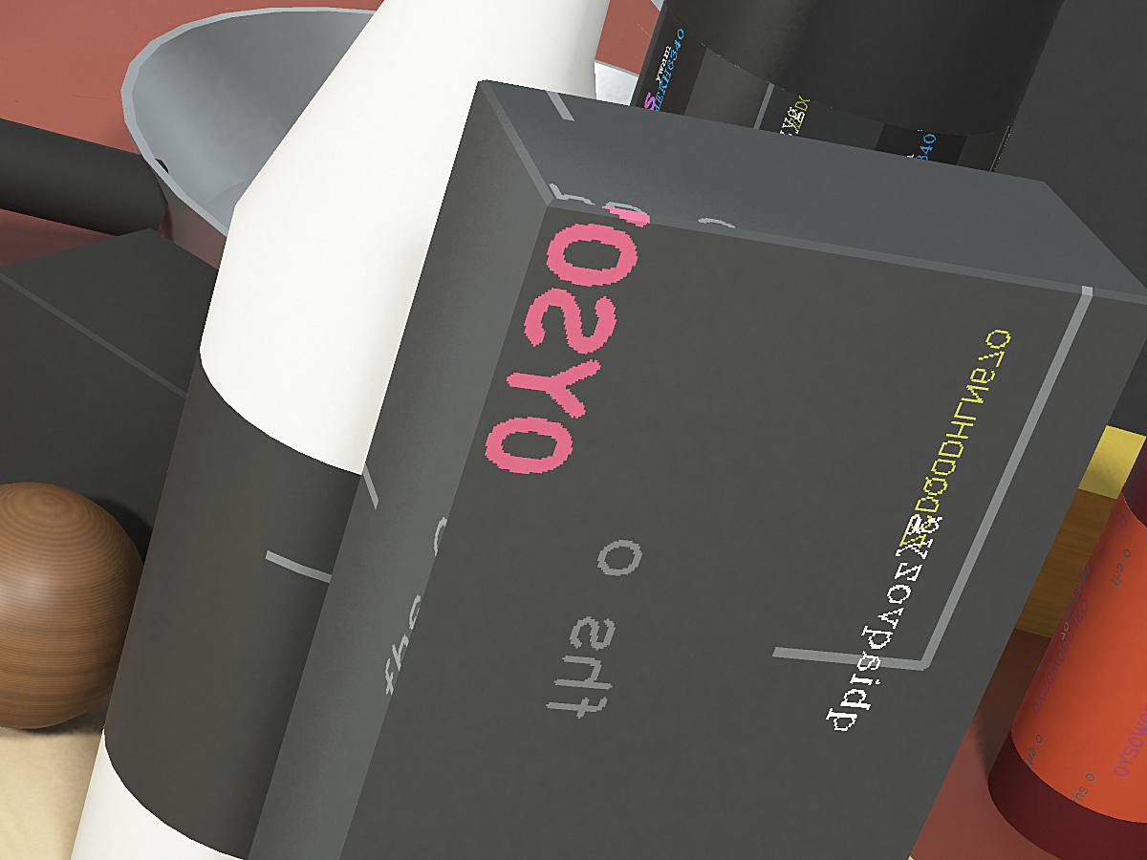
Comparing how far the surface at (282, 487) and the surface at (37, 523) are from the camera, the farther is the surface at (37, 523).
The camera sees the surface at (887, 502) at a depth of 31.0 centimetres.
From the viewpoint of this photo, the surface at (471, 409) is 29.0 centimetres away.
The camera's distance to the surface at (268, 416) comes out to 35.8 centimetres.
